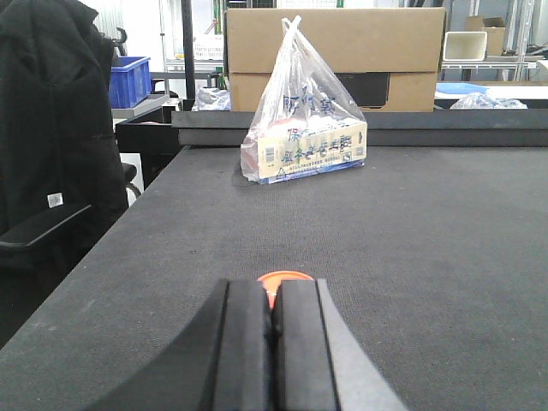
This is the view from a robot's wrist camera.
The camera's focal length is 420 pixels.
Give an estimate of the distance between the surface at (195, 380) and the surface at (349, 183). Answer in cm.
64.5 cm.
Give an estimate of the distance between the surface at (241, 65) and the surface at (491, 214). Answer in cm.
54.6 cm.
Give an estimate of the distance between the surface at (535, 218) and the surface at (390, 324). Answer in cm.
33.3 cm.
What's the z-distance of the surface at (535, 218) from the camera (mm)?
561 mm.
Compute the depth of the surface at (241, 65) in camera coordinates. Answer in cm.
87.6 cm.
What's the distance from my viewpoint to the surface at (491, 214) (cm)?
57.4 cm.
